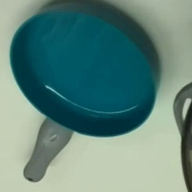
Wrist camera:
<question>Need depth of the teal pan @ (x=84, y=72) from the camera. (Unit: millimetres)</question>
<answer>350 mm</answer>
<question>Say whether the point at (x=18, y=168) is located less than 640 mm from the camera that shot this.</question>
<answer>Yes</answer>
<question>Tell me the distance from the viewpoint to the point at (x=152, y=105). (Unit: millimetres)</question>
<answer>320 mm</answer>
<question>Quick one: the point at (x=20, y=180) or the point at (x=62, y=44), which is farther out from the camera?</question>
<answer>The point at (x=20, y=180)</answer>
